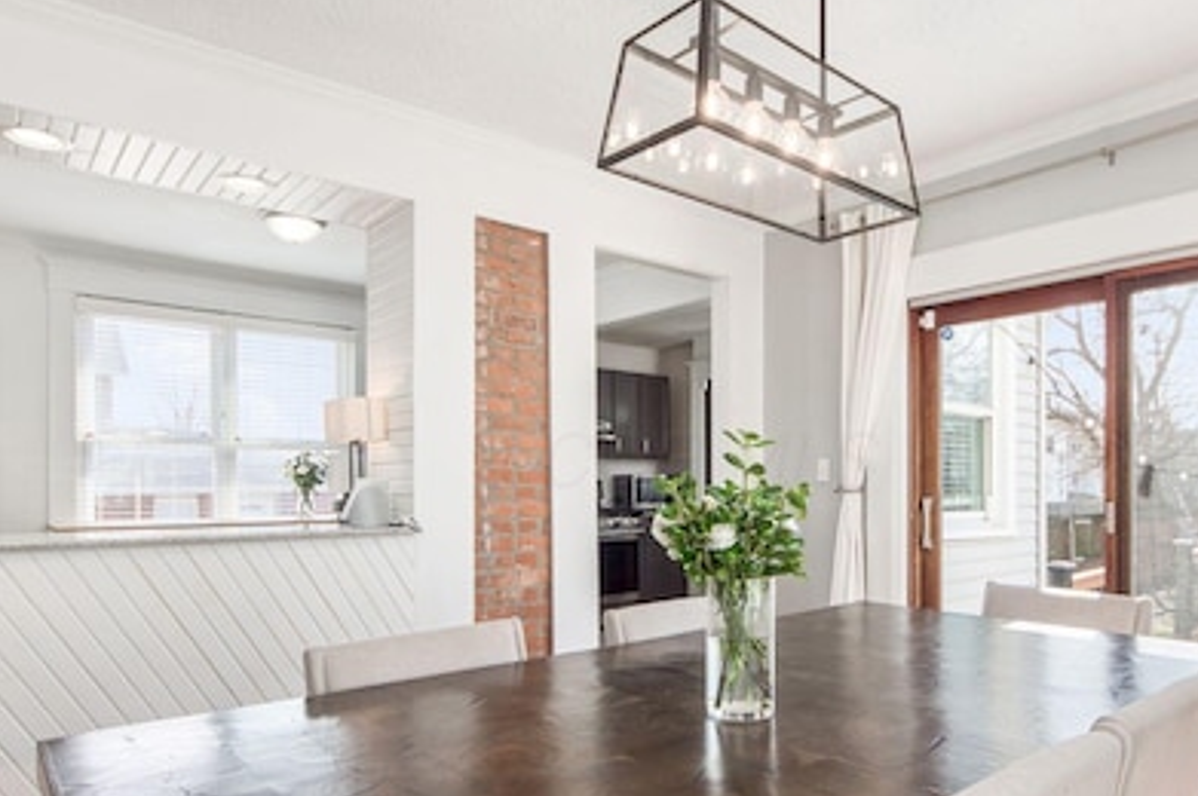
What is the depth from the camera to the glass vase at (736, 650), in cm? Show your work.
Opposite edges: (741, 580), (739, 723)
Physical span parallel to the image plane ~ 26.9 cm
Span in the image = sqrt((741 - 739)**2 + (723 - 580)**2) = 143 px
Focal length ~ 820 px
Depth = focal length * physical span / span in the image = 820 * 26.9 / 143 = 154.3 cm
